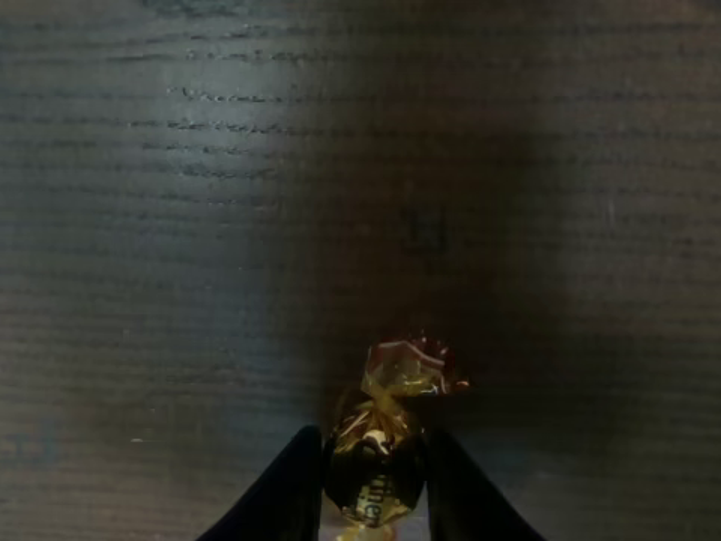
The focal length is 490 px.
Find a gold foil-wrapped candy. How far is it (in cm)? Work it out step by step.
Location: (374, 451)
Edges: (340, 419), (420, 453)
Span in pixels = sqrt((420 - 340)^2 + (453 - 419)^2) = 87 px
Actual span ≈ 1.6 cm
Distance from the camera = focal length * actual span / span in pixels = 490 * 1.6 / 87 = 9.0 cm
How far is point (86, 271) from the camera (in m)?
0.098
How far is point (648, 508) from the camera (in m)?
0.111
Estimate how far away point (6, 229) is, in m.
0.096
